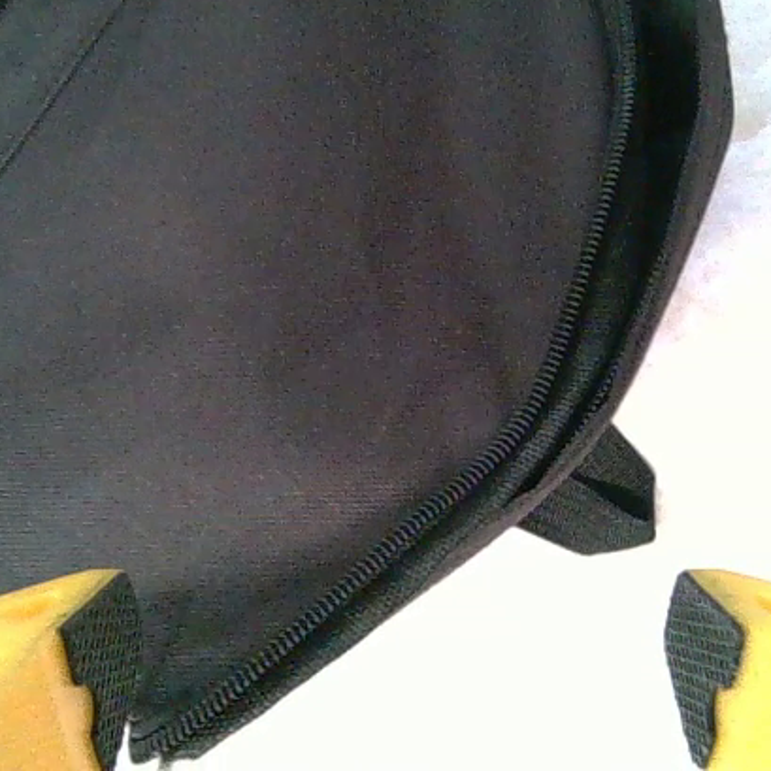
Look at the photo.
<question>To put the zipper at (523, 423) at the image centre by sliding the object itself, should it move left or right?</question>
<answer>left</answer>
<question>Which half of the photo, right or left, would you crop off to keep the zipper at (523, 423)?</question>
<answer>left</answer>
